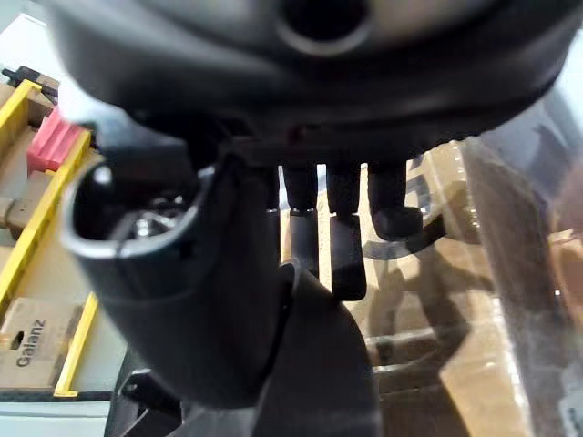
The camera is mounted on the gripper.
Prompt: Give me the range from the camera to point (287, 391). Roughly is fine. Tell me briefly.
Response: Point (287, 391) is at a depth of 0.06 m.

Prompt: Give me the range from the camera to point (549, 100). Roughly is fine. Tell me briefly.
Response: Point (549, 100) is at a depth of 0.13 m.

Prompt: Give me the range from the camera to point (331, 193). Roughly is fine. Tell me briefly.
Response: Point (331, 193) is at a depth of 0.12 m.

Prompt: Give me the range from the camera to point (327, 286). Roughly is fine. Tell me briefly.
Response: Point (327, 286) is at a depth of 0.16 m.

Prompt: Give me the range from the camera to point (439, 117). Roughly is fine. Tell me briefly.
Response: Point (439, 117) is at a depth of 0.05 m.

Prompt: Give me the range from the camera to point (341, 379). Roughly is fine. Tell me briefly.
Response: Point (341, 379) is at a depth of 0.07 m.

